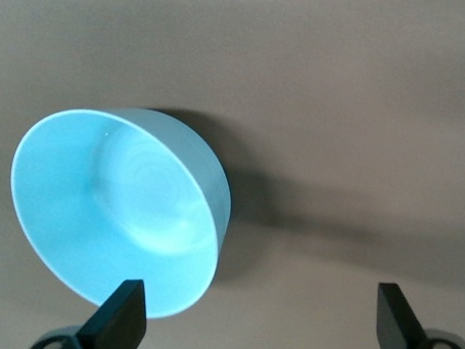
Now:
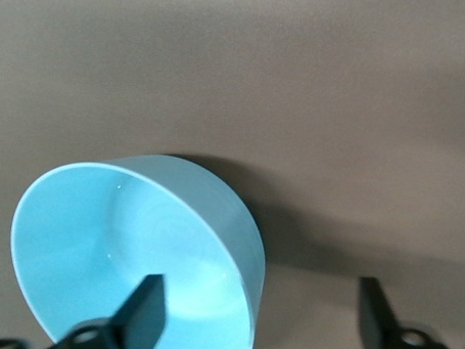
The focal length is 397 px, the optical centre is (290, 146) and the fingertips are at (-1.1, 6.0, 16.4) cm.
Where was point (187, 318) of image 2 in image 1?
[162, 254]
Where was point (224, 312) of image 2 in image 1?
[192, 248]
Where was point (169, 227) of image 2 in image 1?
[149, 173]
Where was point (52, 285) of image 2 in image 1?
[46, 223]
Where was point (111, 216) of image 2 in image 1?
[98, 162]
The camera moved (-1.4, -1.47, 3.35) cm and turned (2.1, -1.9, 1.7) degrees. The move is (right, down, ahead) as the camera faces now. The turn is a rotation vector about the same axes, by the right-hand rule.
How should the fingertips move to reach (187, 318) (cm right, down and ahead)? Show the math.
Same point in image 1: (162, 254)
Lens distortion: small
With the camera's turn undone = (162, 254) rotated by (-2.1, 1.9, -1.7) degrees = (179, 272)
Parallax in y = 272 - 318 = -46 px
Pixels from centre = 272 - 146 = 126 px
Depth = (focal length * move down - pixels from centre * move ahead) / parallax = (397 * (-1.47) - 126 * 3.35) / (-46) = (-583.59 - 422.1) / (-46) = -1005.69 / (-46) = 21.9 cm
Right of the camera = (x - centre x) * depth / focal length = (187 - 290) * 21.9 / 397 = -5.7 cm
Down from the camera = (y - centre y) * depth / focal length = (318 - 146) * 21.9 / 397 = 9.5 cm
From the fingertips = (right, down, depth) - fingertips = (-5.7, 9.5, 21.9) - (-1.1, 6.0, 16.4) = (-4.6, 3.5, 5.5) cm
Would closing now pinch that exact spot? no
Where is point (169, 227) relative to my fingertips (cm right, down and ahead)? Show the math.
Same point in image 1: (149, 173)
Lens distortion: small
With the camera's turn undone = (149, 173) rotated by (-2.1, 1.9, -1.7) degrees = (164, 191)
Parallax in y = 191 - 227 = -36 px
Pixels from centre = 191 - 146 = 45 px
Depth = (focal length * move down - pixels from centre * move ahead) / parallax = (397 * (-1.47) - 45 * 3.35) / (-36) = (-583.59 - 150.75) / (-36) = -734.34 / (-36) = 20.4 cm
Right of the camera = (x - centre x) * depth / focal length = (169 - 290) * 20.4 / 397 = -6.2 cm
Down from the camera = (y - centre y) * depth / focal length = (227 - 146) * 20.4 / 397 = 4.2 cm
From the fingertips = (right, down, depth) - fingertips = (-6.2, 4.2, 20.4) - (-1.1, 6.0, 16.4) = (-5.1, -1.8, 4.0) cm
Would closing now pinch that exact spot? no
